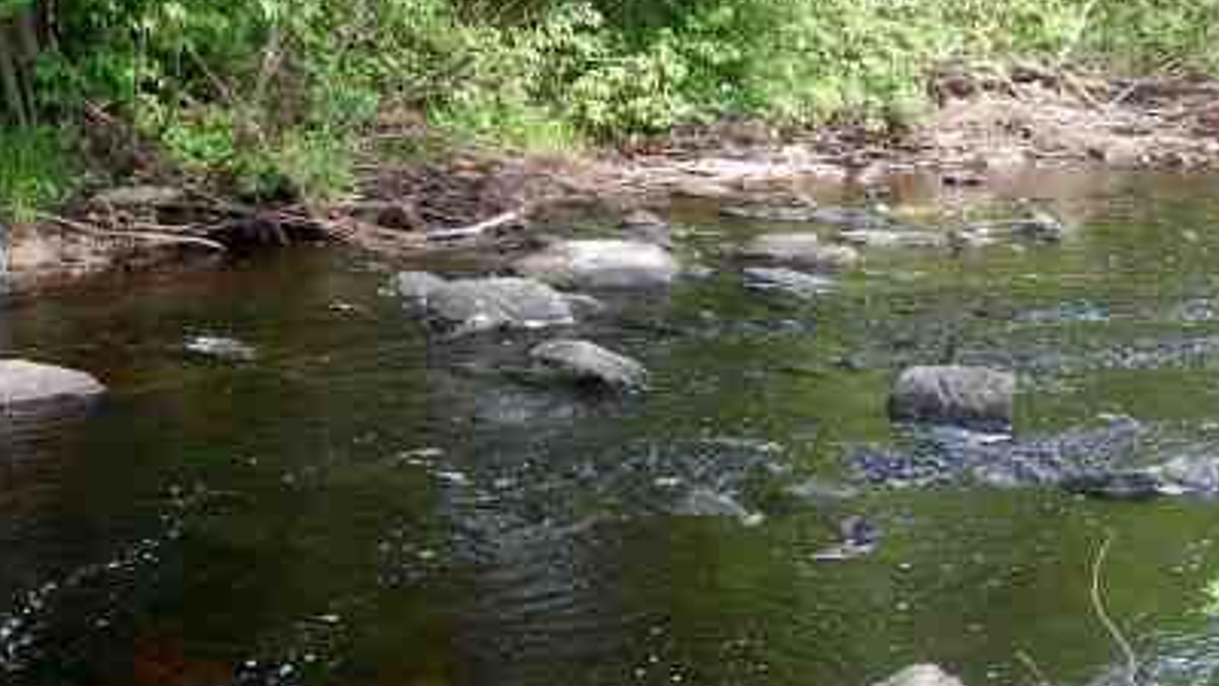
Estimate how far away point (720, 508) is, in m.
8.01
